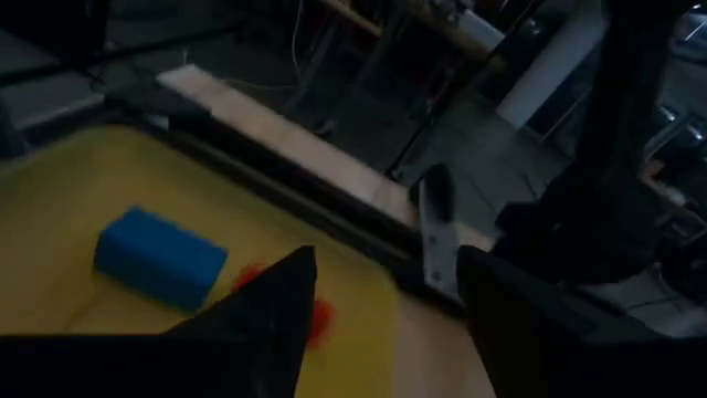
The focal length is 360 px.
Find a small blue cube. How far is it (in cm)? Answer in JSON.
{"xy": [166, 261], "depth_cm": 18.2}
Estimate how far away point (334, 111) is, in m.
2.600
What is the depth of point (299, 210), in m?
0.287
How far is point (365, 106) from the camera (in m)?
2.982
